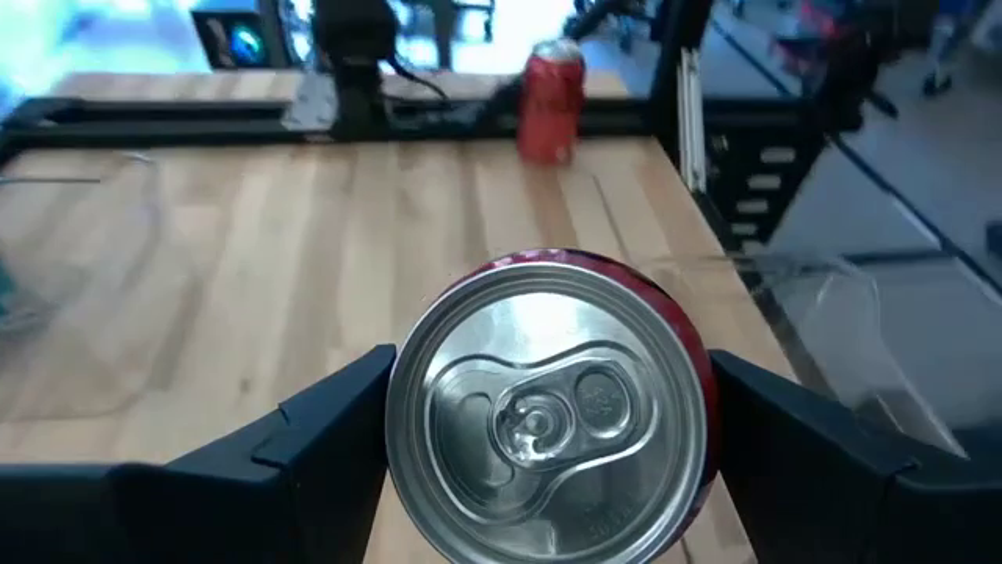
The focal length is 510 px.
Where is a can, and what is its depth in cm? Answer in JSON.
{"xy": [551, 394], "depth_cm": 8.5}
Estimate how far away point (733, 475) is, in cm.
9.2
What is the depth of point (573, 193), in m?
0.548
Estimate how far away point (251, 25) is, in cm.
178.9
